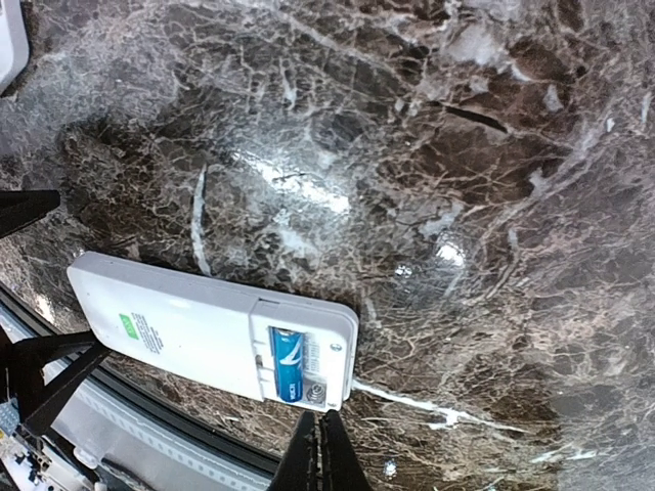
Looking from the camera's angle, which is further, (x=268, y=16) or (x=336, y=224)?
(x=336, y=224)

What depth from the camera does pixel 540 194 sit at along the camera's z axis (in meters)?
0.084

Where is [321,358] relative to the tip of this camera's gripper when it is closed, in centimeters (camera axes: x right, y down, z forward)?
(0.1, -1.2, 2.8)

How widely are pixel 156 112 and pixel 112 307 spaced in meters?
0.089

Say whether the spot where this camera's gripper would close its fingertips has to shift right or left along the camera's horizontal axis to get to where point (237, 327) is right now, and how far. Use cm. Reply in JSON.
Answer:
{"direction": "left", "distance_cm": 2.9}

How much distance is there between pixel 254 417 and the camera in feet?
0.611

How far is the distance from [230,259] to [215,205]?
2.2 centimetres

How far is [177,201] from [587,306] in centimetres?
15.2

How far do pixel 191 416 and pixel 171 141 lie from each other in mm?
191

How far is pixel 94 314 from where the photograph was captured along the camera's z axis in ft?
0.482

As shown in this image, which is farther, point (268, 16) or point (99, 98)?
point (99, 98)

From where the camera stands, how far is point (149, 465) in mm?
341

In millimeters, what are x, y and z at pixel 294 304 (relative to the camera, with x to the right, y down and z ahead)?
(-8, 20, 120)

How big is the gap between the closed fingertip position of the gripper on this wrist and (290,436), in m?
0.113

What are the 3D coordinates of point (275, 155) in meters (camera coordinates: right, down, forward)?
(-0.012, -0.027, 0.101)

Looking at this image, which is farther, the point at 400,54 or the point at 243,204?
the point at 243,204

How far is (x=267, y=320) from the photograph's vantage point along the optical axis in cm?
11.7

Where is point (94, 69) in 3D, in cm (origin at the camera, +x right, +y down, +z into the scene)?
(-8.2, -6.5, 10.0)

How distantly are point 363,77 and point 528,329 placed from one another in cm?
10.0

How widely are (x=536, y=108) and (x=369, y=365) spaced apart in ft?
0.362

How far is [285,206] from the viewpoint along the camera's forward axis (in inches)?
4.30

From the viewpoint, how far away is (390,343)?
0.127 meters

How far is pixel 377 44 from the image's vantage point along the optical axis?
0.078 meters

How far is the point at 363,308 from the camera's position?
12.2 cm

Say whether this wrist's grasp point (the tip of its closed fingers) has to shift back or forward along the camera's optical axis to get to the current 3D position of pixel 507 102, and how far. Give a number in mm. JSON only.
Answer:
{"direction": "back", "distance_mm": 18}
